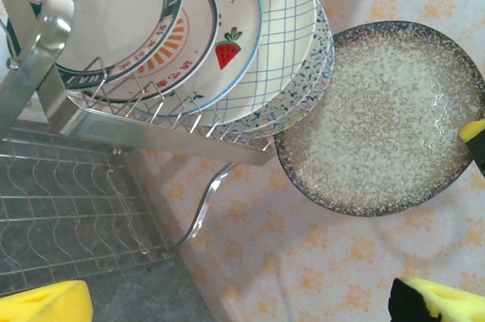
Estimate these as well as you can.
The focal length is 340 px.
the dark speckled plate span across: 203 millimeters
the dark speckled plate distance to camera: 457 millimeters
